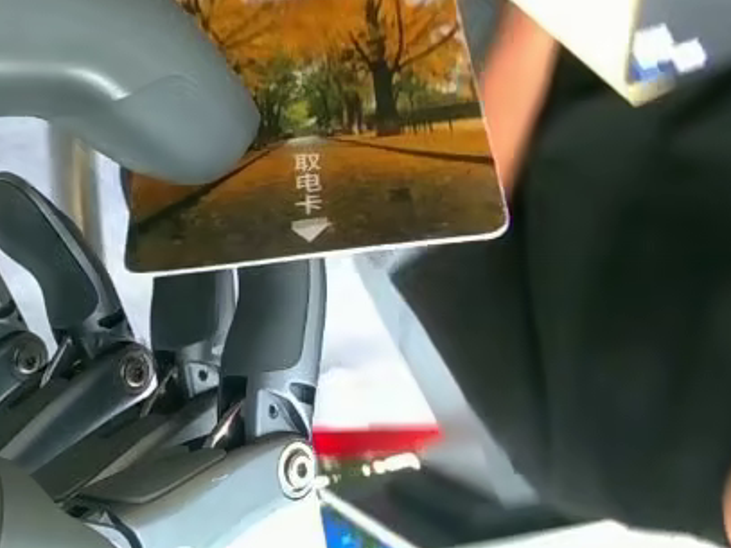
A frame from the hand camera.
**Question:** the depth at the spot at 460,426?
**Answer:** 118.7 cm

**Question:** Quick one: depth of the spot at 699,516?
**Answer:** 66.8 cm

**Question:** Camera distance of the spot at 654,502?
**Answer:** 68.7 cm

